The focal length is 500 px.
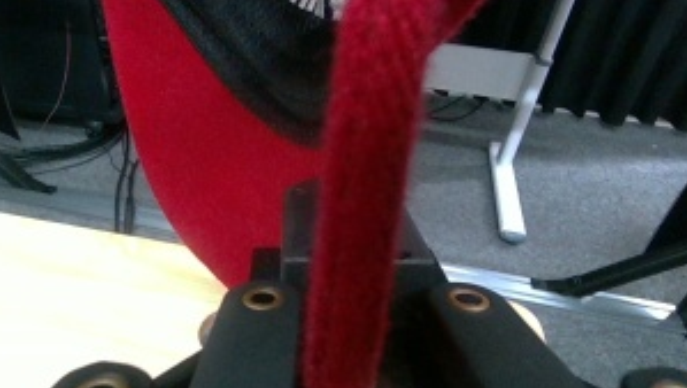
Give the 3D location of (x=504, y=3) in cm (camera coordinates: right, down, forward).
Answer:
(52.8, -63.5, 173.5)

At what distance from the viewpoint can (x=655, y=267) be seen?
3.972 feet

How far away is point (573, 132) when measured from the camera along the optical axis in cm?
204.1

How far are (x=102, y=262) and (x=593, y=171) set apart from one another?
177.6 centimetres

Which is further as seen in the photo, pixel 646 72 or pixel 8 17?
pixel 646 72

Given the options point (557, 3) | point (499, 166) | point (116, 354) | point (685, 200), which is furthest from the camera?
point (499, 166)

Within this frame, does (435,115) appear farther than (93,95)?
Yes

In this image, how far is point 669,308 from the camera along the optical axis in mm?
1313

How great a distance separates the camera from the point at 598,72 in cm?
202.1

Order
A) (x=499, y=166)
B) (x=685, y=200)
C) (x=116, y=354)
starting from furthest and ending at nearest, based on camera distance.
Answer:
1. (x=499, y=166)
2. (x=685, y=200)
3. (x=116, y=354)

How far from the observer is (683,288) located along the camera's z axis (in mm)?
1401

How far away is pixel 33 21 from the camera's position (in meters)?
1.32

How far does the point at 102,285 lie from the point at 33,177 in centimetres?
116.4

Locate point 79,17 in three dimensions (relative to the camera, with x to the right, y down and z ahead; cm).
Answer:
(-73.2, -49.2, 130.9)

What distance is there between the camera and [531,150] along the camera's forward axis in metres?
1.89

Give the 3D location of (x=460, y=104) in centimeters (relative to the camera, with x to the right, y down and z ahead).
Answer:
(46.8, -36.5, 210.2)

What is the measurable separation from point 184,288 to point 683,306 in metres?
1.30

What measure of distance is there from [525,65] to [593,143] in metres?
0.64

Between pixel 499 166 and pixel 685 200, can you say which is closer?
pixel 685 200

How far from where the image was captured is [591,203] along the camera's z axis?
167.1 cm

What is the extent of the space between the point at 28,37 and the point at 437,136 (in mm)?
1373

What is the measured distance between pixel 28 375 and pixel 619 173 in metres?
1.92

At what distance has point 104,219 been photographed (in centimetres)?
130.5
